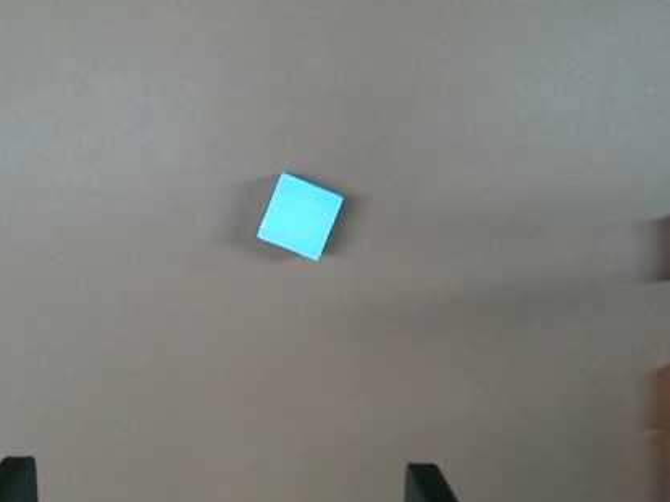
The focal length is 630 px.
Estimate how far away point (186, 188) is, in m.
0.61
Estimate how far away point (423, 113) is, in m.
0.59
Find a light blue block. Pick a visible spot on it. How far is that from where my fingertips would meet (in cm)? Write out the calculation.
Where the fingertips would meet: pixel (222, 495), depth ≈ 16.4 cm
Light blue block: pixel (301, 215), depth ≈ 55.4 cm
Forward = object depth - fingertip depth = 55.4 - 16.4 = 39.0 cm
Right of the fingertips ≈ 4.5 cm
Down from the fingertips ≈ -10.0 cm
Distance = √(forward² + right² + down²) = √(39.0² + 4.5² + (-10.0)²) = 40.5 cm
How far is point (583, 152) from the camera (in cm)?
59.4
